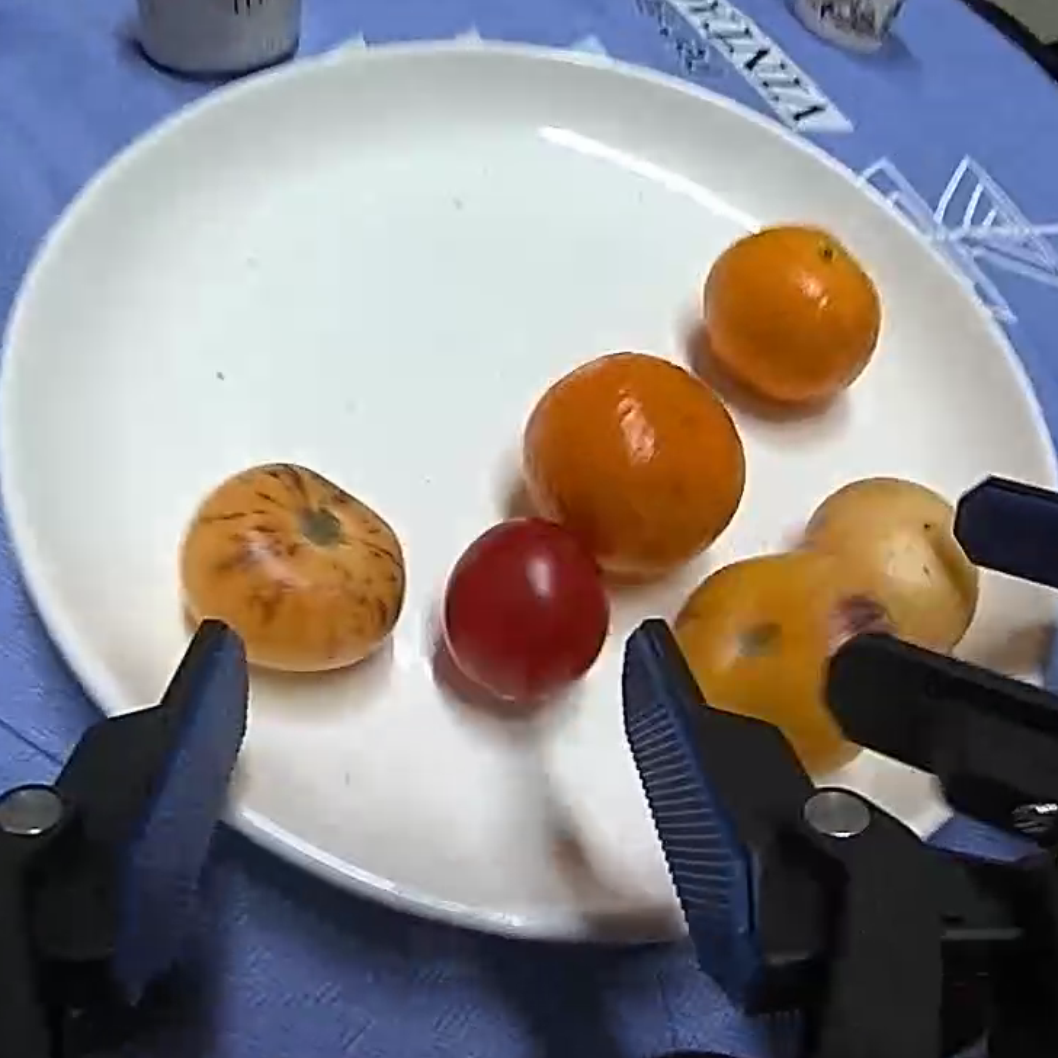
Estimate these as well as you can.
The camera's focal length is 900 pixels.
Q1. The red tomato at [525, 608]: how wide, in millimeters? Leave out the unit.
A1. 31

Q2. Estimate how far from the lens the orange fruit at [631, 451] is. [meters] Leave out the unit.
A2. 0.166

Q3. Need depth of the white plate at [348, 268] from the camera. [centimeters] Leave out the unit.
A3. 24.3

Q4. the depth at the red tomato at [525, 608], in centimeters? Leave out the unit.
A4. 15.4

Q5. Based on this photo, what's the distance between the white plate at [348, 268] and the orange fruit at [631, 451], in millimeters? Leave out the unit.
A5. 109

